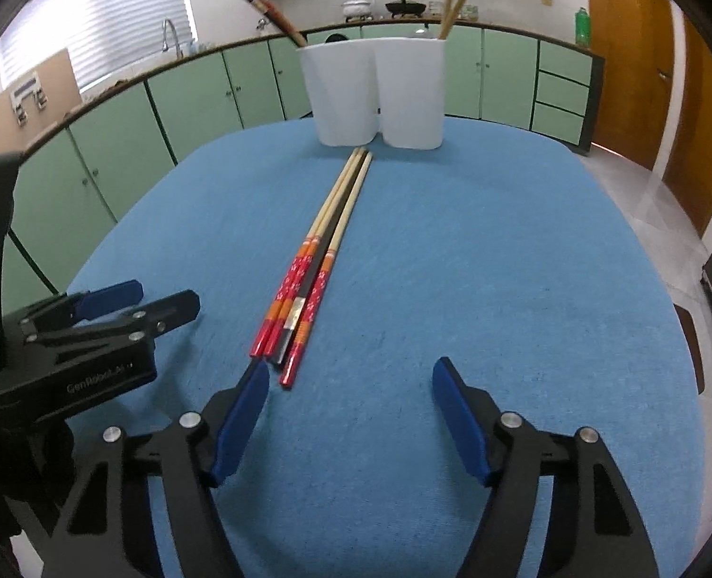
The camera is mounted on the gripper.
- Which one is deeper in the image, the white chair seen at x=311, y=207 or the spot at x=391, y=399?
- I can't find the white chair in this picture.
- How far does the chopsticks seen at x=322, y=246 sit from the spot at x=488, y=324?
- 10.9 centimetres
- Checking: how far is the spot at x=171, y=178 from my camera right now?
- 32.9 centimetres
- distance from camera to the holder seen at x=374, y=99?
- 25.5 centimetres
